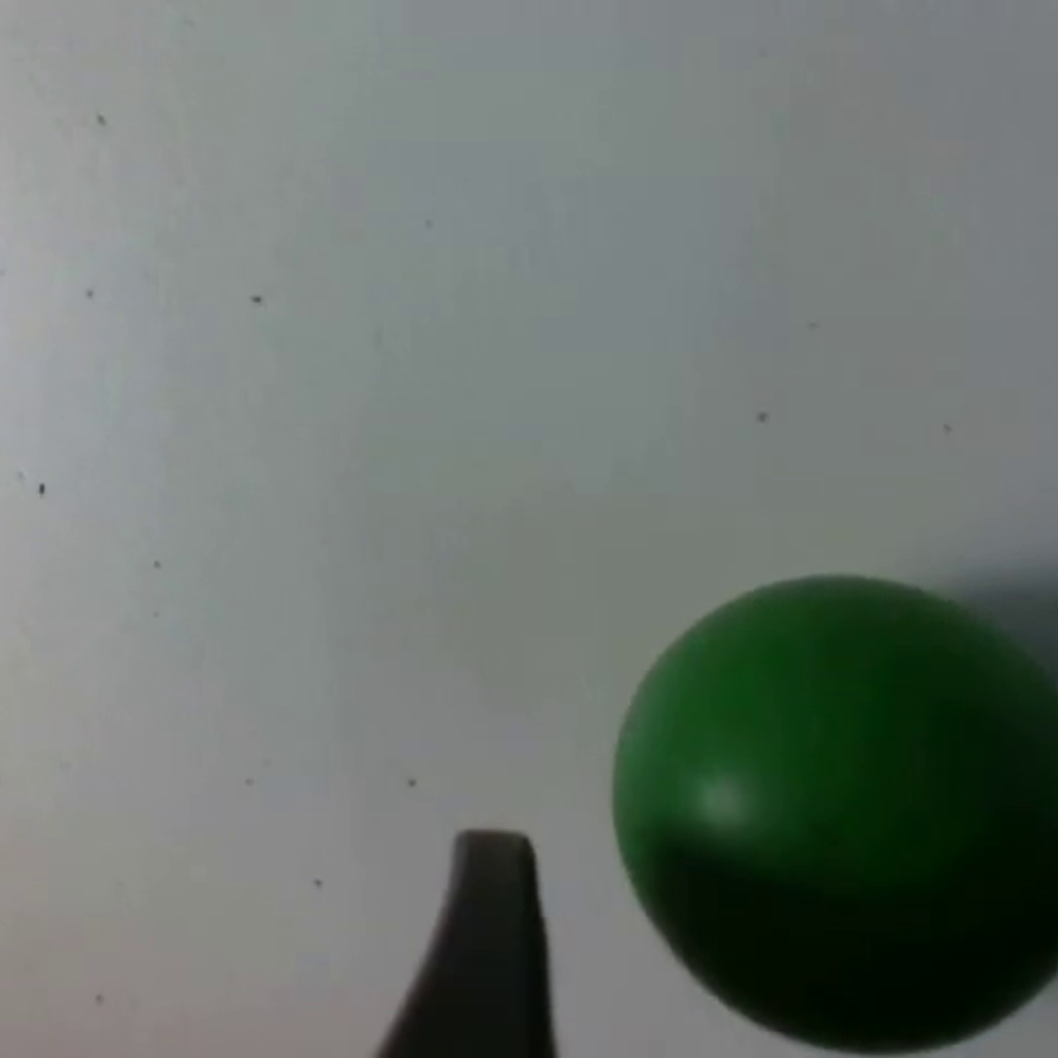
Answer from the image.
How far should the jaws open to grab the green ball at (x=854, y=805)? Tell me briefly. About 4.1 centimetres.
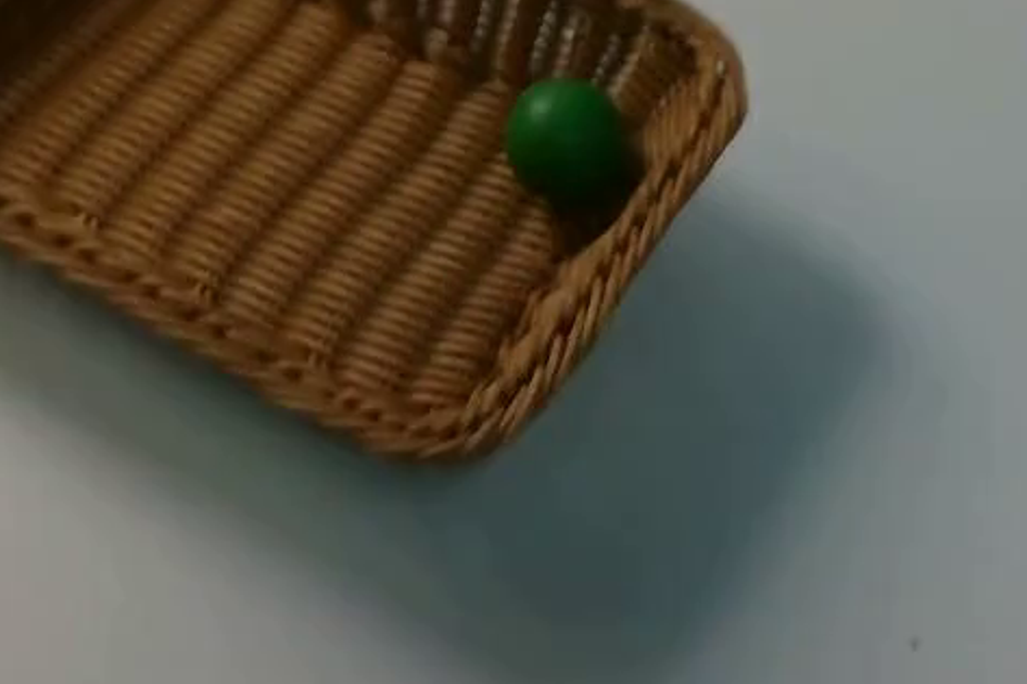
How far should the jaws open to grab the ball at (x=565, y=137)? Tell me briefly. About 4.3 centimetres.
